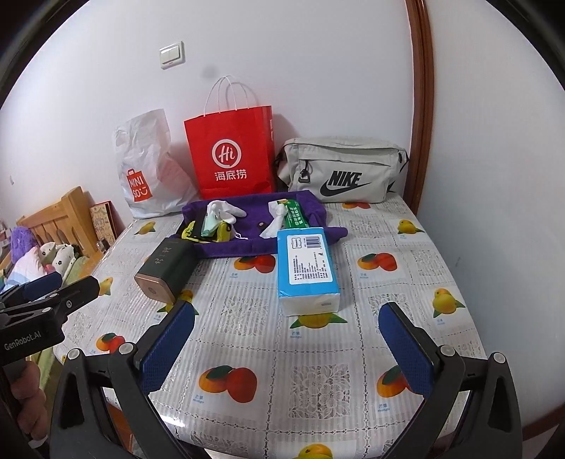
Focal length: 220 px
- If you set the blue tissue pack next to the grey nike bag near column 340, row 169 on a table, which would be smaller?
[1] the grey nike bag [2] the blue tissue pack
- [2] the blue tissue pack
- The blue tissue pack is where the grey nike bag near column 340, row 169 needs to go. Does it have to move closer to the camera or farther from the camera?
[1] closer [2] farther
- [1] closer
- With the blue tissue pack as the reference, is the grey nike bag near column 340, row 169 down or up on screen?
[1] up [2] down
- [1] up
